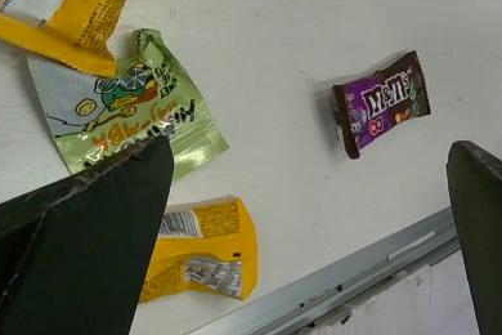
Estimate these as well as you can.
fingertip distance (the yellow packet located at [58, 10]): 0.178 m.
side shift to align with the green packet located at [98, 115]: Left 0.118 m.
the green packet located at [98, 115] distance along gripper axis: 0.082 m.
